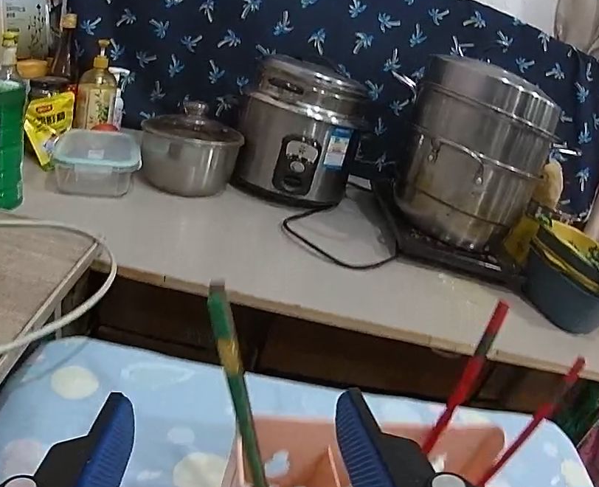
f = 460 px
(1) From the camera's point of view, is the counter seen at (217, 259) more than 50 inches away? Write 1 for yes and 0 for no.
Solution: 0
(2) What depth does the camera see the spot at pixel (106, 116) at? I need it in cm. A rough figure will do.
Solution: 86 centimeters
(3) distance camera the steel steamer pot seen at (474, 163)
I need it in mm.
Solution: 709 millimeters
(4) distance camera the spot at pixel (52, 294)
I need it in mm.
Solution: 397 millimeters
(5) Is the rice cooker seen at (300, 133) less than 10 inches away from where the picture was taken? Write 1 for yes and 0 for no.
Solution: 0
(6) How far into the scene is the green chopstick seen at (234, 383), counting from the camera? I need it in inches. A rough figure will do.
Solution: 8 inches
